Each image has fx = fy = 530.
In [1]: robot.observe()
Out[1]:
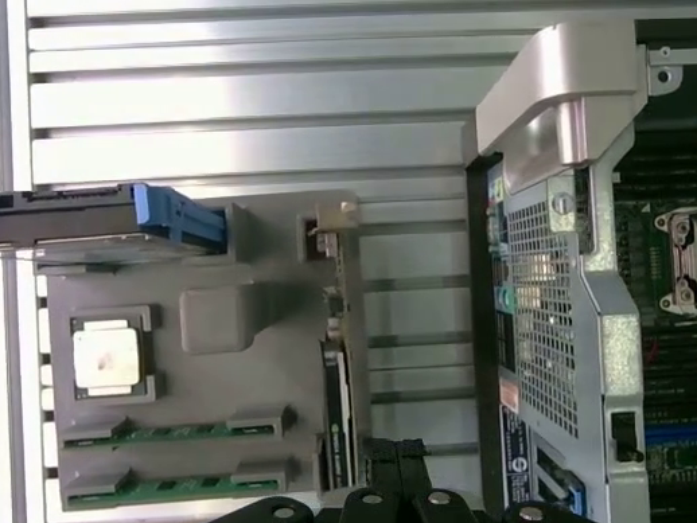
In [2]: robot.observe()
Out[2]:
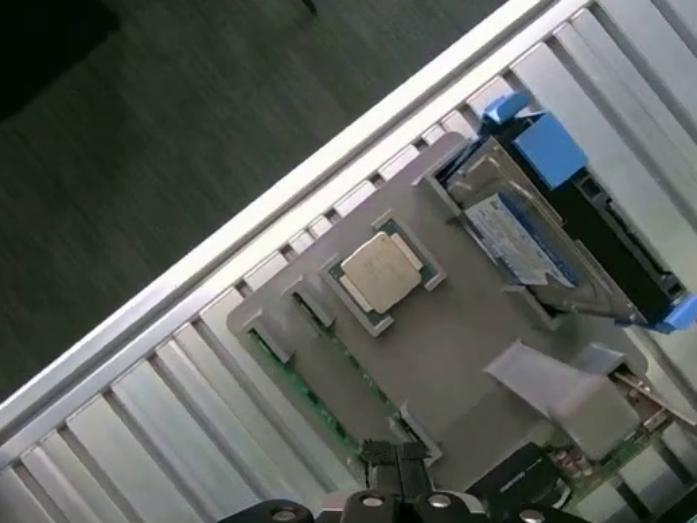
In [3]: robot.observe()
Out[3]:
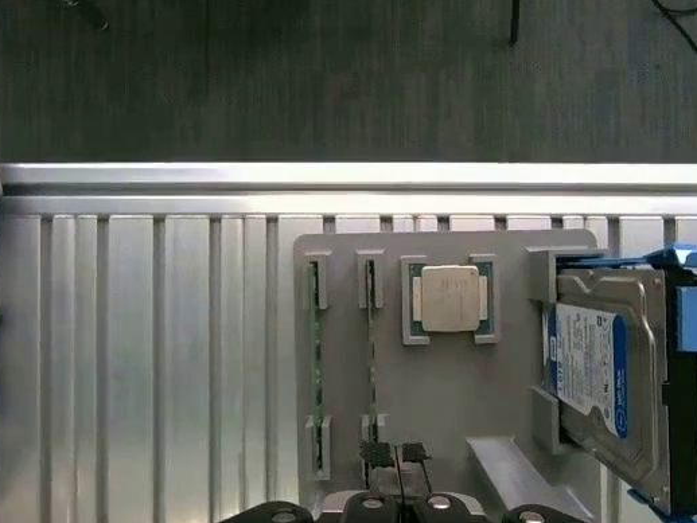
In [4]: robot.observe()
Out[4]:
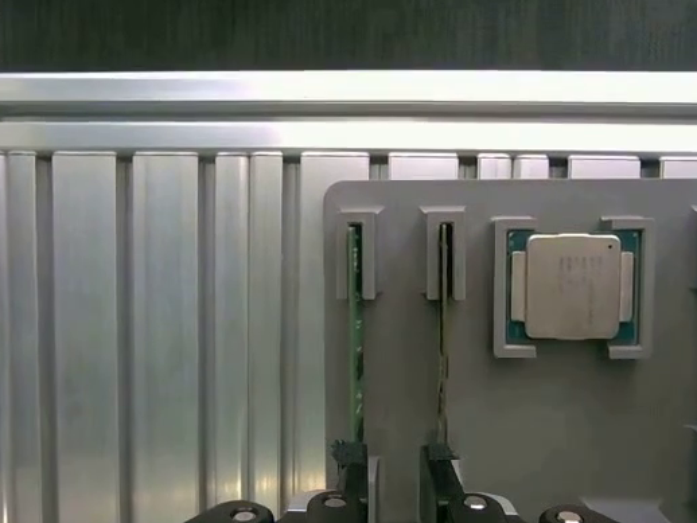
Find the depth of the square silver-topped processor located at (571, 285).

About 0.212 meters from the camera.

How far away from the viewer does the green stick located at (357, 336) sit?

Roughly 0.220 meters from the viewpoint.

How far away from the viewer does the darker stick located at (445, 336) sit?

About 0.221 meters from the camera.

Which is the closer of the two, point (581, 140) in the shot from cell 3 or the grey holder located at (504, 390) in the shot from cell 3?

I'd say the grey holder located at (504, 390) in the shot from cell 3.

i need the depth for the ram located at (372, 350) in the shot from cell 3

Roughly 0.352 meters.

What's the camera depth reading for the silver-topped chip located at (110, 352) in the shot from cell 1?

I'd say 0.356 meters.

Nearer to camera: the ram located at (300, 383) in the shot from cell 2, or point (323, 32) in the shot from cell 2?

Closer: the ram located at (300, 383) in the shot from cell 2

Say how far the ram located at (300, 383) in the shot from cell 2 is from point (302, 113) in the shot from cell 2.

Just about 0.968 meters.

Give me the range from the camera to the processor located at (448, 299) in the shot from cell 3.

The depth is 0.346 meters.

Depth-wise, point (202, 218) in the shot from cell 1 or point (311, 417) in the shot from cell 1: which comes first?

That would be point (202, 218) in the shot from cell 1.

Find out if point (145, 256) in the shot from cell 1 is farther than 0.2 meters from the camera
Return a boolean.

true

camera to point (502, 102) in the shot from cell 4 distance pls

It's 0.233 meters away.

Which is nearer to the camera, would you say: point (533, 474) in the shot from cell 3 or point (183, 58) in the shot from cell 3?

The closer one is point (533, 474) in the shot from cell 3.

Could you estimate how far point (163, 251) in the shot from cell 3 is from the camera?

0.376 meters, roughly.

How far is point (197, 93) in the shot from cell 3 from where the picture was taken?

1.217 meters from the camera.

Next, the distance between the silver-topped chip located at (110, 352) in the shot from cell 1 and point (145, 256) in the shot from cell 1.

Straight line: 0.083 meters.

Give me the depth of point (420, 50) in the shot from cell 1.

That's 0.380 meters.

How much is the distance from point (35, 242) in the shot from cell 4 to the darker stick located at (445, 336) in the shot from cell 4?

About 0.198 meters.

